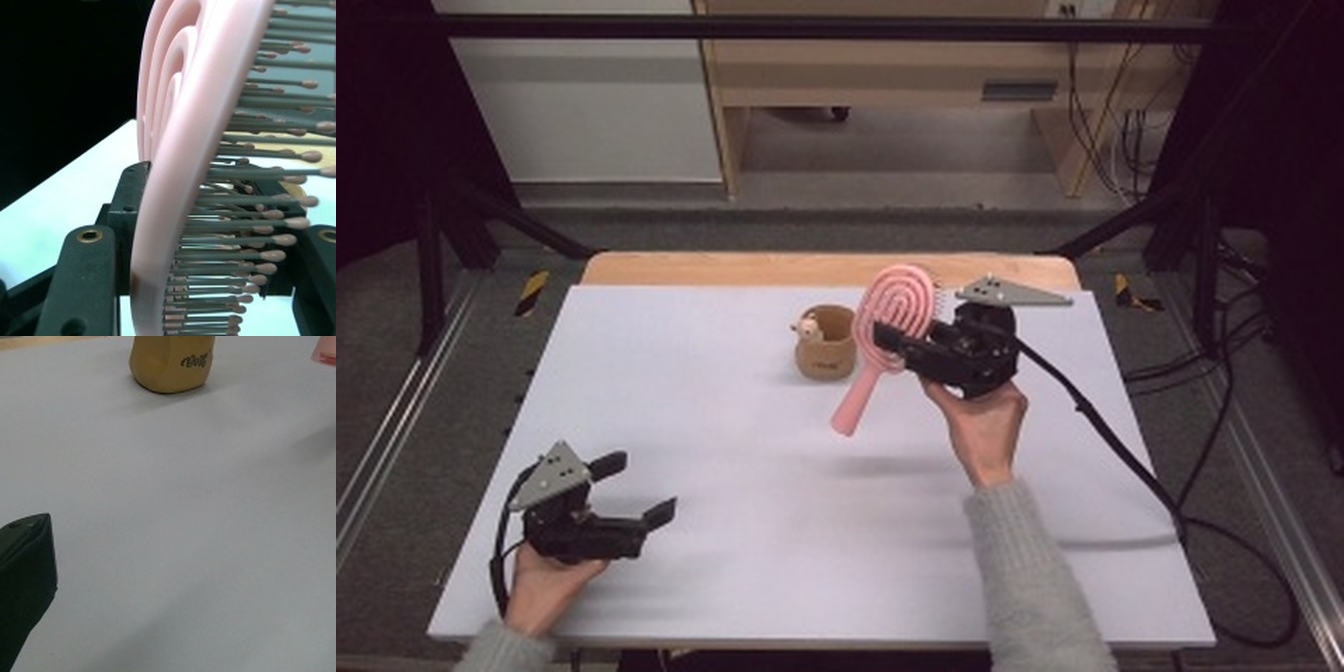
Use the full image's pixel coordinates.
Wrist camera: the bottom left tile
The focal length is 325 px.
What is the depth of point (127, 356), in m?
0.390
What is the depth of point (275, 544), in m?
0.200
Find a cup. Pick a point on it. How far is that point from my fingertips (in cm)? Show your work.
Where the fingertips would meet: at (193, 529), depth ~ 11.4 cm
Cup: at (174, 359), depth ~ 30.1 cm
Forward = object depth - fingertip depth = 30.1 - 11.4 = 18.7 cm
Right of the fingertips ~ -0.2 cm
Down from the fingertips ~ -14.6 cm
Total distance = sqrt(forward**2 + right**2 + down**2) = sqrt(18.7**2 + (-0.2)**2 + (-14.6)**2) = 23.7 cm
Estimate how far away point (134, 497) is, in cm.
21.5
